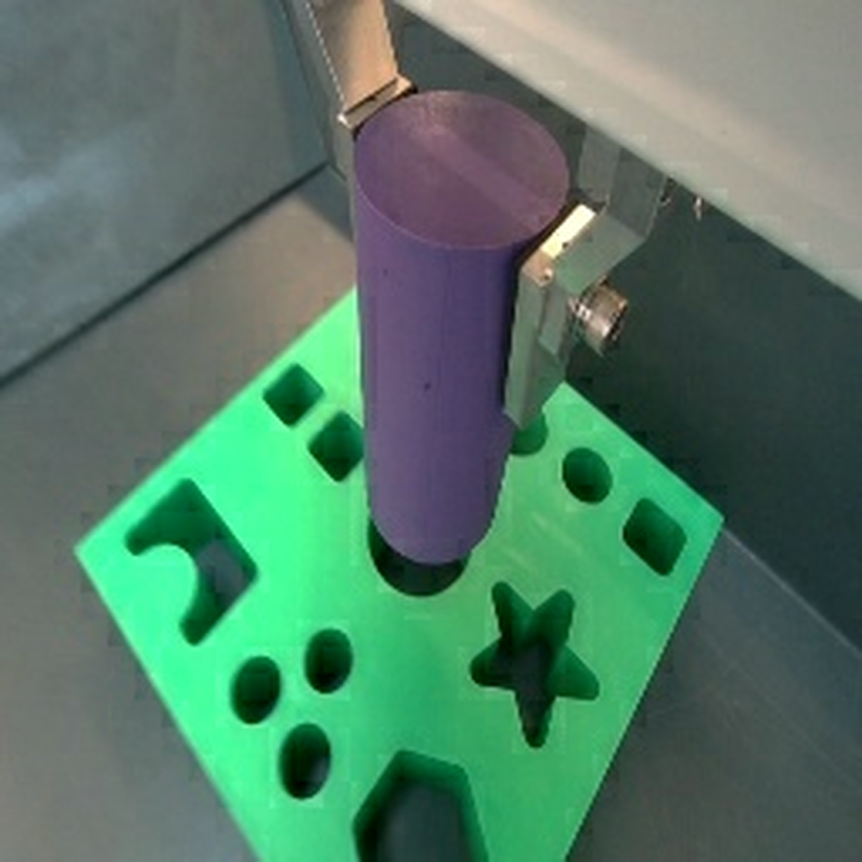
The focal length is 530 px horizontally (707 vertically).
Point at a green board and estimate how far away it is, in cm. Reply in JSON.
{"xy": [311, 681], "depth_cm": 23.4}
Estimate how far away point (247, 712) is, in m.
0.232
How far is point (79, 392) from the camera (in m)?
0.348
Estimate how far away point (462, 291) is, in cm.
11.4
